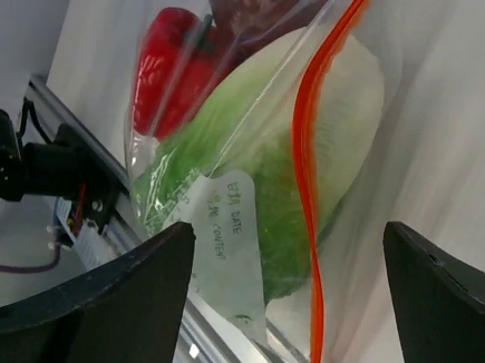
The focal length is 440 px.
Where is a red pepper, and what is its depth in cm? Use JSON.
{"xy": [171, 94], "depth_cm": 26.6}
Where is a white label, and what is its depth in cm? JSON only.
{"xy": [217, 205], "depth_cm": 21.4}
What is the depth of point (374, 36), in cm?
28.0
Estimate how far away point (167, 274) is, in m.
0.12
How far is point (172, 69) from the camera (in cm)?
26.8
